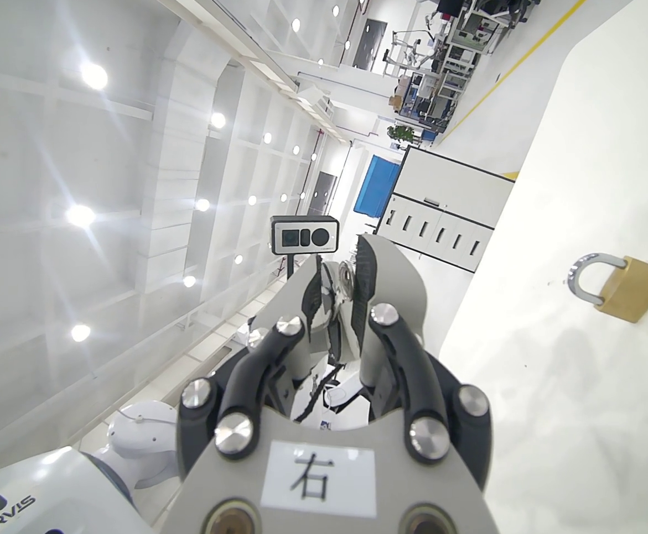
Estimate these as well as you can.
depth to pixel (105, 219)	2.76 m.
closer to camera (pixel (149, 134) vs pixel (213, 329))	Pixel (149, 134).
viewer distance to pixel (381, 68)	5.79 m.
